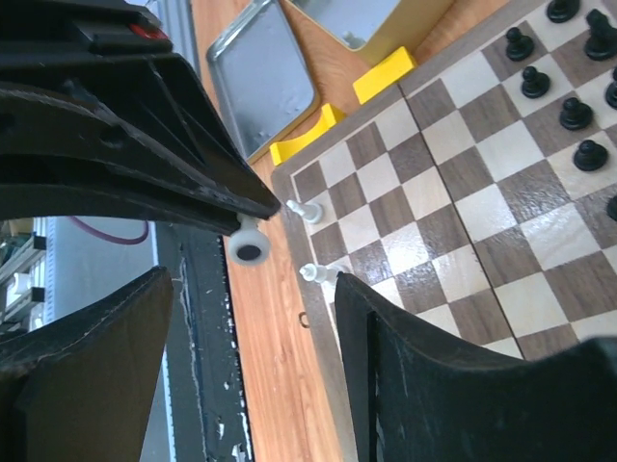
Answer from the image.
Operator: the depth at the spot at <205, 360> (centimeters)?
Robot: About 45.2 cm
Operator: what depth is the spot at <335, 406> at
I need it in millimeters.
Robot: About 319 mm
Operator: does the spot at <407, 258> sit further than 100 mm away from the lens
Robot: Yes
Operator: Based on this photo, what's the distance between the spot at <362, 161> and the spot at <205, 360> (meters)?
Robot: About 0.279 m
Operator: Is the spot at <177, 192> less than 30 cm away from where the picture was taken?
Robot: Yes
